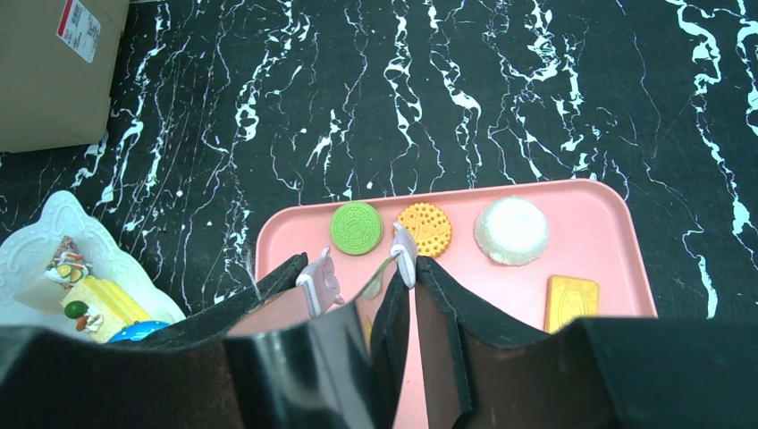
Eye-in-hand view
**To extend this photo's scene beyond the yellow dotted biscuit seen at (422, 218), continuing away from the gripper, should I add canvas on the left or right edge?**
right

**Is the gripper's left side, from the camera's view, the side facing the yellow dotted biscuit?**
no

